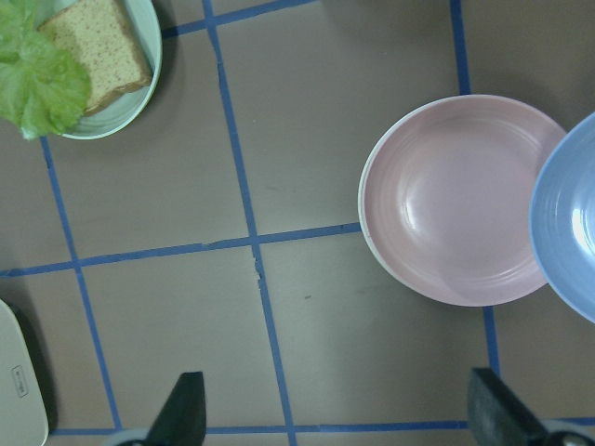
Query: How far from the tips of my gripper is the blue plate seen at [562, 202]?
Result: Roughly 335 mm.
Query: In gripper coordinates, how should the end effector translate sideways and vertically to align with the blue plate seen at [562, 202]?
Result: Right by 226 mm, then up by 51 mm.
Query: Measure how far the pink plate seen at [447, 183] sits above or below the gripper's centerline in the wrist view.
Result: Up by 67 mm.
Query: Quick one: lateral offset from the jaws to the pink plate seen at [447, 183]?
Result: Right by 133 mm.
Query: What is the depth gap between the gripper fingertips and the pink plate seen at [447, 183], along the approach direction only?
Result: Roughly 281 mm.
